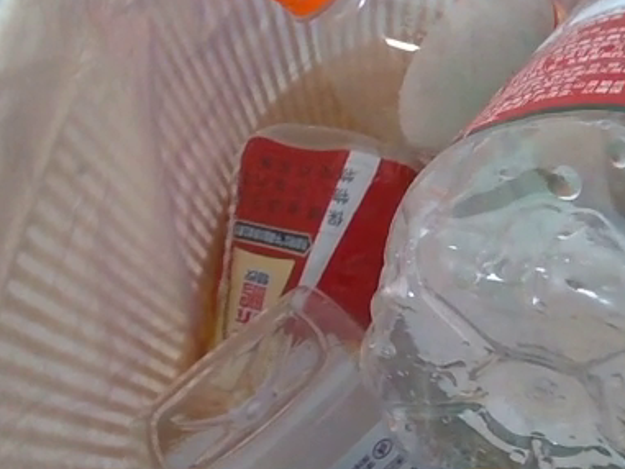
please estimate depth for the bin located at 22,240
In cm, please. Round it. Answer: Around 12cm.
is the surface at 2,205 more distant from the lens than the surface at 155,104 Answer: No.
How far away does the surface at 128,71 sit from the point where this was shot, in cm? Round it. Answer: Around 15cm.
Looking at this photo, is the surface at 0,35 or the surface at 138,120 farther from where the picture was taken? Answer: The surface at 138,120.
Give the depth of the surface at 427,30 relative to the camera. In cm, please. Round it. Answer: Around 23cm.
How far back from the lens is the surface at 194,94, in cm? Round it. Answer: Around 18cm.
